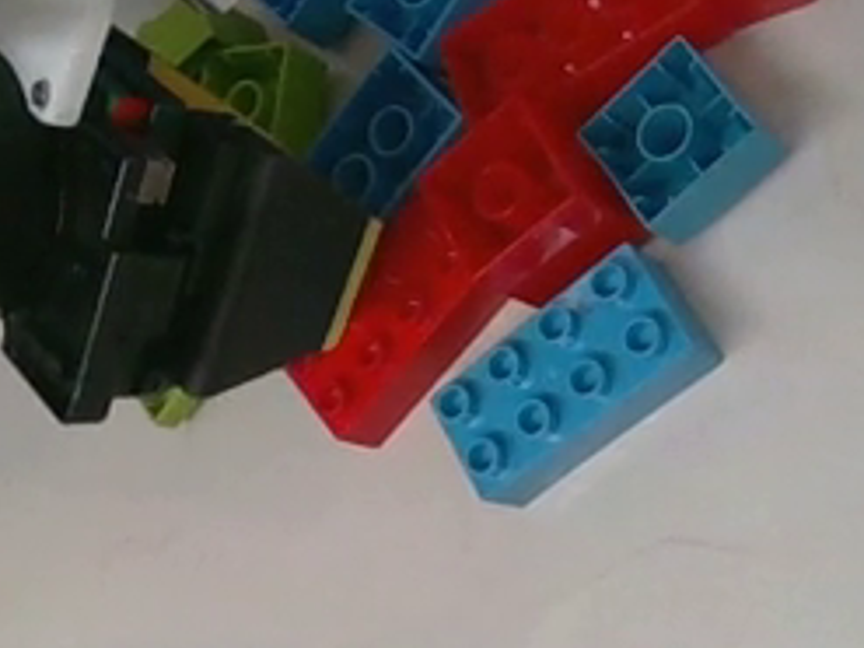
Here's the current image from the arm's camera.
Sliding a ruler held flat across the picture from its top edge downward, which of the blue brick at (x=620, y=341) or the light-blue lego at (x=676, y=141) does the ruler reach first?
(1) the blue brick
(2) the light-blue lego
2
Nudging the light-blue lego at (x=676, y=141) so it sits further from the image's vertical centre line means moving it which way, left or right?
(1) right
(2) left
1
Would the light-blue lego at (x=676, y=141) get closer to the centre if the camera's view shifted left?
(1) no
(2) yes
1
